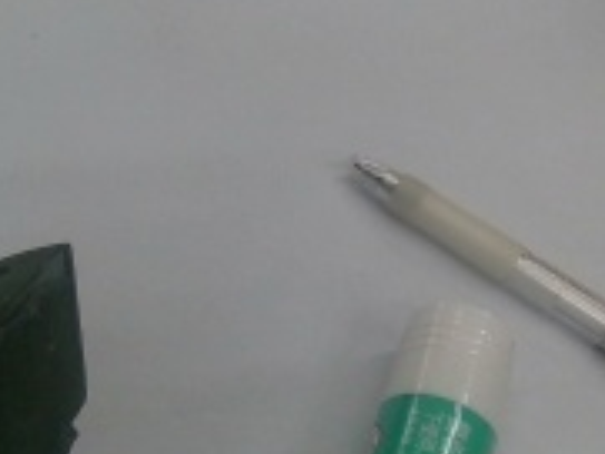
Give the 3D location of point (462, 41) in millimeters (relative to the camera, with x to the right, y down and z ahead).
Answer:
(57, -66, 261)

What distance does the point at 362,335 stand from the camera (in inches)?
7.01

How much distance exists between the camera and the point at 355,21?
253 millimetres

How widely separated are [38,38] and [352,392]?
13.7 cm

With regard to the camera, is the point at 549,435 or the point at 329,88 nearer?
the point at 549,435

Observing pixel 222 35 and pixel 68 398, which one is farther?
pixel 222 35

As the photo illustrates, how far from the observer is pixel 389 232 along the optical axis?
0.200m

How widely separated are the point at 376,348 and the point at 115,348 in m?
0.062

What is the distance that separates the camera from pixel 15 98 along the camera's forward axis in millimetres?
199

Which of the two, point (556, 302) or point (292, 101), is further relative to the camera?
point (292, 101)

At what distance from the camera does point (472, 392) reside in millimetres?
147

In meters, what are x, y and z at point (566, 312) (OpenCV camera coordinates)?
(0.070, 0.023, 0.191)

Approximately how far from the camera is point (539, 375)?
182 millimetres

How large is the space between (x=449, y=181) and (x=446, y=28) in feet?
0.245

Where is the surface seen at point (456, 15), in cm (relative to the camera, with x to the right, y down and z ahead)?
(5.6, -7.7, 26.9)

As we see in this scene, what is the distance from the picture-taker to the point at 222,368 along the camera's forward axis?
0.165 meters

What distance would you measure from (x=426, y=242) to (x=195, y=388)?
7.8cm

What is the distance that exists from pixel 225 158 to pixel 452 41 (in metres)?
0.104

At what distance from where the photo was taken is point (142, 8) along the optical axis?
0.233m

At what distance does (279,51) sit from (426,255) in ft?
0.276

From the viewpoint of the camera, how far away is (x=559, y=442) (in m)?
0.172

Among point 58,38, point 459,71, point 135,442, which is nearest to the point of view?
point 135,442

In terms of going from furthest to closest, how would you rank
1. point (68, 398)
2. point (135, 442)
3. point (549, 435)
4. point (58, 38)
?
point (58, 38) > point (549, 435) > point (135, 442) > point (68, 398)
